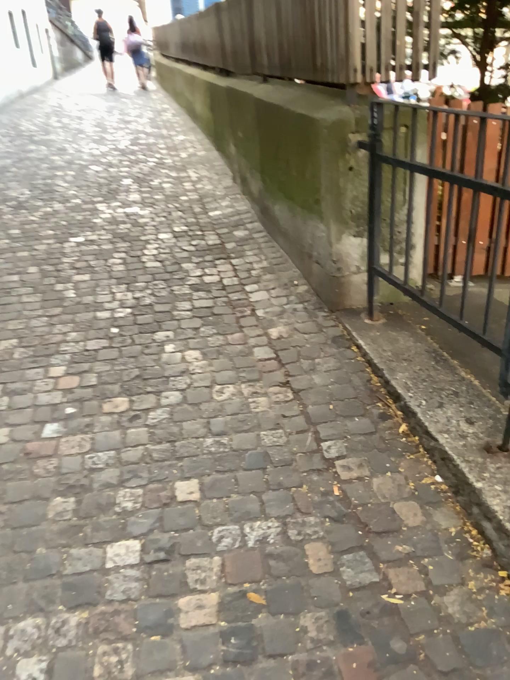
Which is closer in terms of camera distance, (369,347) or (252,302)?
(369,347)

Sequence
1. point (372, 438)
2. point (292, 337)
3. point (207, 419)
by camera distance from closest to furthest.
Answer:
point (372, 438) → point (207, 419) → point (292, 337)

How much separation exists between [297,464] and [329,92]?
186 cm

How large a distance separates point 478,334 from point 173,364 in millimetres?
1262

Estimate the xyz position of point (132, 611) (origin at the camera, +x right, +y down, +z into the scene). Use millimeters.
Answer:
(-315, 698, 1438)

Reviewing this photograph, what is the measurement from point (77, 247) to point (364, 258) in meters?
2.06

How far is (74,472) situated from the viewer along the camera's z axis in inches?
74.1

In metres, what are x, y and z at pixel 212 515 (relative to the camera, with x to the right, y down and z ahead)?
(-0.13, 0.54, 1.72)

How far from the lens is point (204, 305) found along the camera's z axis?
2979 millimetres

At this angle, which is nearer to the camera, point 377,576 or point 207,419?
point 377,576

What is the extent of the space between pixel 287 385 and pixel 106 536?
0.96m

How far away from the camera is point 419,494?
1752 mm

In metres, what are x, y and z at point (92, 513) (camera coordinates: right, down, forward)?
(-0.50, 0.54, 1.73)

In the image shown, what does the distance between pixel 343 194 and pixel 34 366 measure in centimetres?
157

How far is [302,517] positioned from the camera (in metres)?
1.70

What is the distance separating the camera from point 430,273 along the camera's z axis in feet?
8.44

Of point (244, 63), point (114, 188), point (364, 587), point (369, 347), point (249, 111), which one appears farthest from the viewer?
point (114, 188)

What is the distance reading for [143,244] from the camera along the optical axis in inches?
149

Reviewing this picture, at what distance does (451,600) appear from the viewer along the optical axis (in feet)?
4.70

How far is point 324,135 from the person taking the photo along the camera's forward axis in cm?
250

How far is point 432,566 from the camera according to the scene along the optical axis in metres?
1.52

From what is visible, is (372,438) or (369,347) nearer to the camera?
(372,438)

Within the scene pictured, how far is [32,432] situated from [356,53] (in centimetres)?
205
